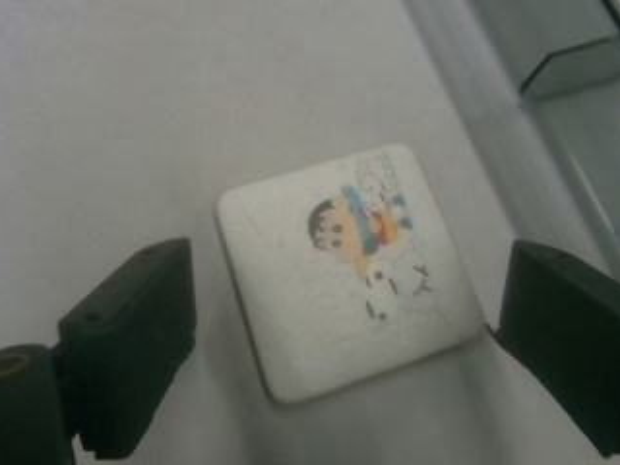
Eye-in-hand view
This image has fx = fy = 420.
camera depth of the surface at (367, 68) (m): 0.13
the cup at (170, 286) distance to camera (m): No cup in this image.
